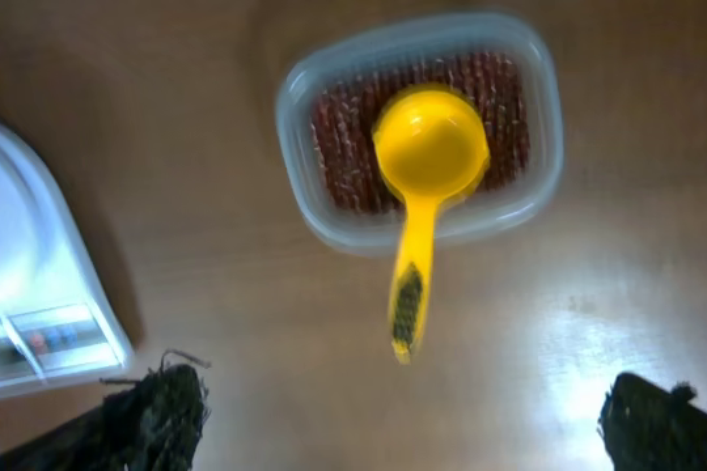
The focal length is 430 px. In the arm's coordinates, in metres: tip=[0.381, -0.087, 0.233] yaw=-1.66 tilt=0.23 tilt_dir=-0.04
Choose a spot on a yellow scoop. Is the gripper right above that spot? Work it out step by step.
Yellow scoop: pixel (431, 148)
Spot straight below the gripper: (413, 239)
Offset right in the picture ≈ 0.010 m
Offset up in the picture ≈ 0.053 m
Picture right, in the arm's axes = (cos(yaw), sin(yaw)) = (cos(-1.66), sin(-1.66)) = (-0.089, -0.996)
Picture up, in the arm's axes = (-sin(yaw), cos(yaw)) = (0.996, -0.089)
Move = offset right * picture right + offset up * picture up = 0.010 * (-0.089, -0.996) + 0.053 * (0.996, -0.089) = (0.052, -0.015) m
Goal = tip + move = (0.381, -0.087) + (0.052, -0.015) = (0.433, -0.102) m
Length of the move = sqrt(0.052^2 + (-0.015)^2) = 0.054 m
Lined up (within 0.02 m)? 0.054 >= 0.02, so no
